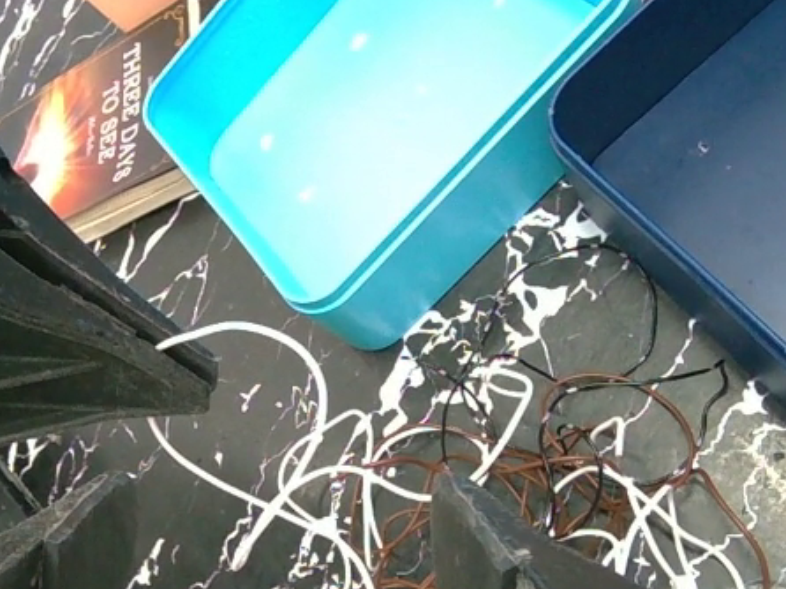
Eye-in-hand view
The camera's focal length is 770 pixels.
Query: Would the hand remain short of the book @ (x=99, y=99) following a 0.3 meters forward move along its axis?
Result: Yes.
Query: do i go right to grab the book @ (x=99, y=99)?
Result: No.
